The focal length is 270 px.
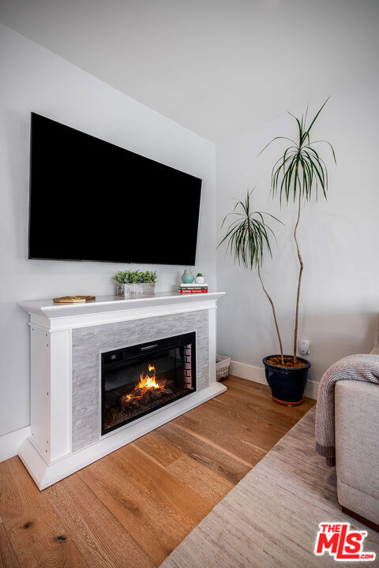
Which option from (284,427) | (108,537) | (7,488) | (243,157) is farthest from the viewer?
(243,157)

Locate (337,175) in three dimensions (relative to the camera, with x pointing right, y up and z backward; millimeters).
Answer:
(1177, 863, -2162)

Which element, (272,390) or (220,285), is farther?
(220,285)

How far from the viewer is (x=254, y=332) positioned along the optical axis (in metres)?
2.70

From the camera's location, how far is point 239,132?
2762 mm

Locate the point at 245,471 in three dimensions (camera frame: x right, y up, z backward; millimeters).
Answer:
(294, -990, -1435)

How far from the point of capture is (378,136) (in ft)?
6.50

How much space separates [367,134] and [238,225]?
1239 mm

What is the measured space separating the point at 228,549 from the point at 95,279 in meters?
1.63

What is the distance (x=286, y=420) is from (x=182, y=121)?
270cm

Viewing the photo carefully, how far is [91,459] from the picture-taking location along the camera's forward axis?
58.7 inches

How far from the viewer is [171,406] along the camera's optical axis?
2.04m

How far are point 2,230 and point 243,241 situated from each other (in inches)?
72.4

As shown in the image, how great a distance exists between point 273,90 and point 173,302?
1.84 m

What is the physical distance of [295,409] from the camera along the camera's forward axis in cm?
210

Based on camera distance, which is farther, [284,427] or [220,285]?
[220,285]

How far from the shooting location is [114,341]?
167cm

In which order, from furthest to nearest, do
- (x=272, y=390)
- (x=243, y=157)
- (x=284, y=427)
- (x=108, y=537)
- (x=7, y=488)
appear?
(x=243, y=157) > (x=272, y=390) > (x=284, y=427) > (x=7, y=488) > (x=108, y=537)

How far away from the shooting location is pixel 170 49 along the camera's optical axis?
174 cm

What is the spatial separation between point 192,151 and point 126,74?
0.95 metres

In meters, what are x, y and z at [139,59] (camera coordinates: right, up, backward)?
(-0.34, 1.50, -1.82)

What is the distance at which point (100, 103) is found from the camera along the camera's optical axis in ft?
6.57

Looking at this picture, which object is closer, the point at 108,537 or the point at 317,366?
the point at 108,537
